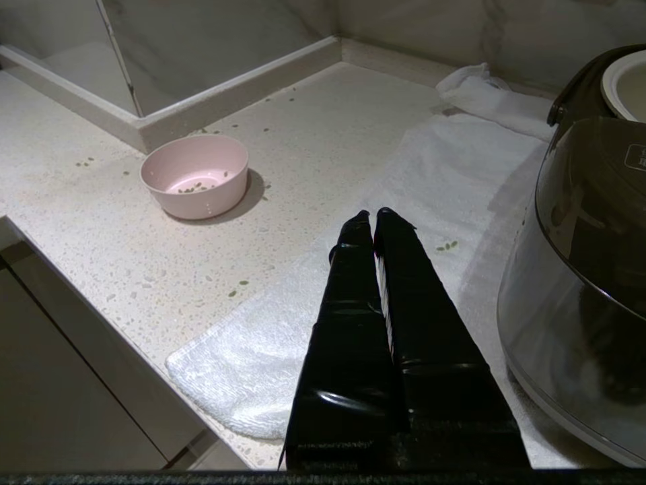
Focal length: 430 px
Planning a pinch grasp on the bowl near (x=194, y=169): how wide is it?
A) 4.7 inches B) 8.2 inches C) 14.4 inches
A
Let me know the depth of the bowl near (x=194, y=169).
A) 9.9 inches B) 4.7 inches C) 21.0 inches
C
